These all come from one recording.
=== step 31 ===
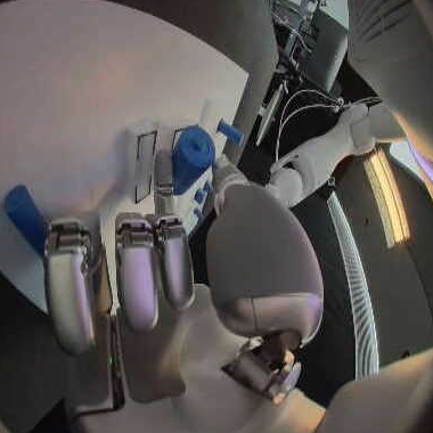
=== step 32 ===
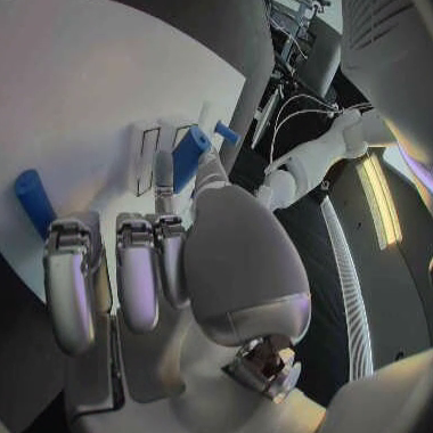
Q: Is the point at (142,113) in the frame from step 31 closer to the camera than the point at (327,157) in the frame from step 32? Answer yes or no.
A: yes
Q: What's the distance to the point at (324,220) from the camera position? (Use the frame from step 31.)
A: 2195 mm
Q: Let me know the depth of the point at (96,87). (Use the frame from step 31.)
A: 54 mm
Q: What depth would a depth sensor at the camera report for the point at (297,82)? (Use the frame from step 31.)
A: 632 mm
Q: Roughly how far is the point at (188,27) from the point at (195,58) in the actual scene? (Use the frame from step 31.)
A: 28 mm
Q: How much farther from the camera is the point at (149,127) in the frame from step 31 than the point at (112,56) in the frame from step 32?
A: 57 mm
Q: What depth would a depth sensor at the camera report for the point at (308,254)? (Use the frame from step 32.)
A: 1680 mm
